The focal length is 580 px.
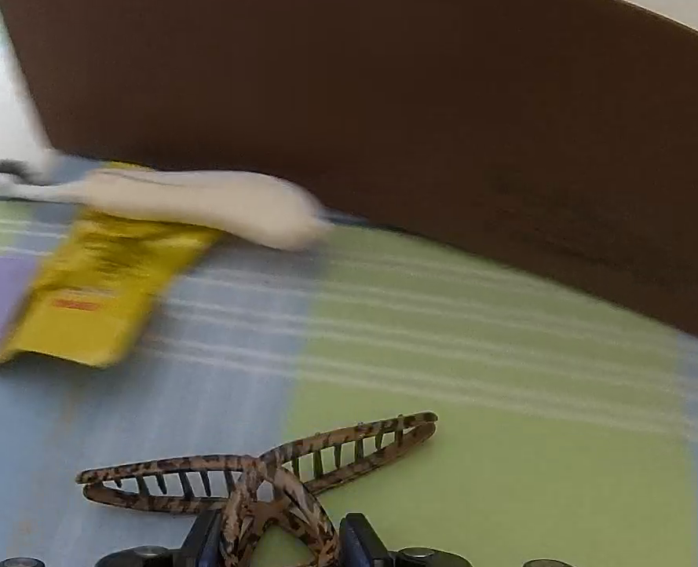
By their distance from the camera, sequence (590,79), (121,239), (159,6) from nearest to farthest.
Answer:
(590,79) → (159,6) → (121,239)

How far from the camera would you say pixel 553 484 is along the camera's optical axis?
6.81 inches

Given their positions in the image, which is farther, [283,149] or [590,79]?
[283,149]

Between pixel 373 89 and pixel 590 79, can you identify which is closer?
pixel 590 79

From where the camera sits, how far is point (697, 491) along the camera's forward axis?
0.171 meters

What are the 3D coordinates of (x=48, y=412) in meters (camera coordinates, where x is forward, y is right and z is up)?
(0.181, -0.104, -0.042)

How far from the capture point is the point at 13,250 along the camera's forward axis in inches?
9.16

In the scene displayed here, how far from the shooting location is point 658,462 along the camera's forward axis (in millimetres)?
178

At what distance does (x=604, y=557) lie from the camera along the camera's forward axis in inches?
6.18

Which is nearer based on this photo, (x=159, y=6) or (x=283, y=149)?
(x=159, y=6)

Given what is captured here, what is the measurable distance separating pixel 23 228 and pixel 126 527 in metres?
0.156

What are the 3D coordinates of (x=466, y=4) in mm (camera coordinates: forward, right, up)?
(152, 35, 80)

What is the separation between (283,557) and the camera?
0.139m

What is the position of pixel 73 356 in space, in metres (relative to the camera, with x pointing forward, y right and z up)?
(0.172, -0.088, -0.022)

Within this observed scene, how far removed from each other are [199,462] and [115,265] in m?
0.092

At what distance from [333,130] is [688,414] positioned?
0.167 m

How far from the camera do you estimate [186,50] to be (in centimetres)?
19.6

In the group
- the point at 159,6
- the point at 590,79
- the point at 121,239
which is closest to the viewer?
the point at 590,79

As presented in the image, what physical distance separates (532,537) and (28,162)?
28.5 centimetres

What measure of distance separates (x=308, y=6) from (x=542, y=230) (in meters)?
0.111

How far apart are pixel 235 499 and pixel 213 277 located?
0.110 m

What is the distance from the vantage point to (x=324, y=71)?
0.613 ft

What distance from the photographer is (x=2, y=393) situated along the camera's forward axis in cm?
18.5
